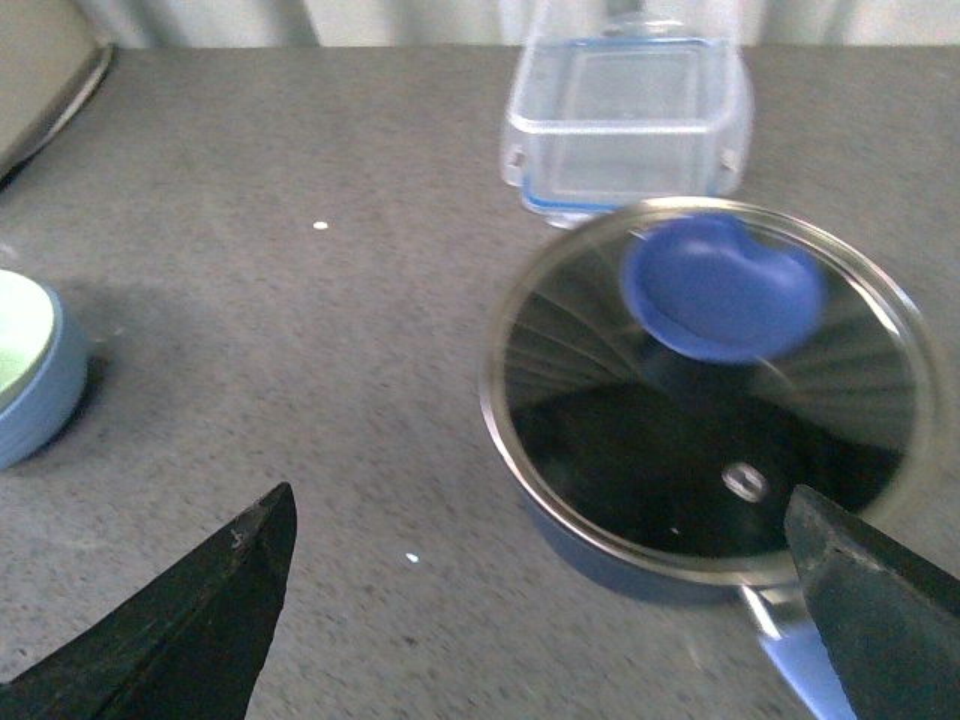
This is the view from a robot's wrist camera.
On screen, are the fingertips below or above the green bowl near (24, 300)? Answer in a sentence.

The fingertips appear below the green bowl near (24, 300) in the 2D image.

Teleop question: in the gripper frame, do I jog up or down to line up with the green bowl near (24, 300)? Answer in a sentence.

It's down in the gripper's frame.

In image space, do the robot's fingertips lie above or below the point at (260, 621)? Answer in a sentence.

In the picture, the robot's fingertips are above the point at (260, 621).

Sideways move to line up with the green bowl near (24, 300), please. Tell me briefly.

Close to 29.2 cm left.

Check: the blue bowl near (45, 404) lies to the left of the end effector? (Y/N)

Y

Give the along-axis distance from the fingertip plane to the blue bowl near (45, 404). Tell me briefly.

Still 20.8 cm.

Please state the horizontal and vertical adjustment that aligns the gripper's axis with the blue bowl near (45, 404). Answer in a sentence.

It's 25.9 cm left and 11.9 cm down in the gripper's frame.

